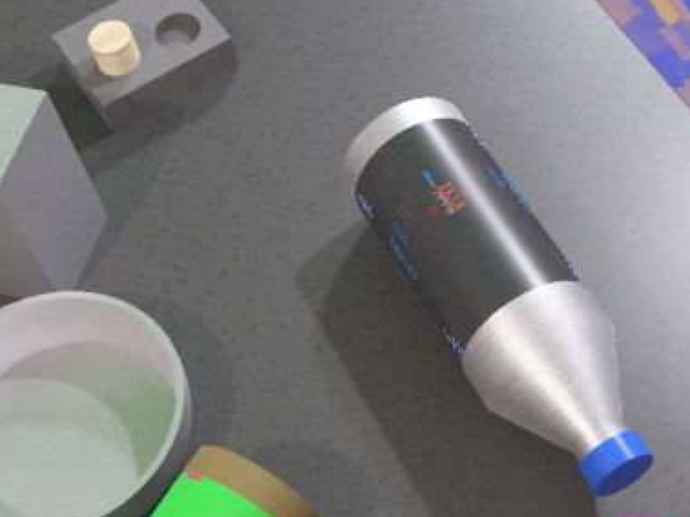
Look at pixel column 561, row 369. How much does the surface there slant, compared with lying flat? 29 deg
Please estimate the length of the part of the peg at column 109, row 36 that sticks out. 18 millimeters
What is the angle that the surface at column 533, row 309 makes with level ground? 2 deg
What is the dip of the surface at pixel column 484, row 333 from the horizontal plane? 44 deg
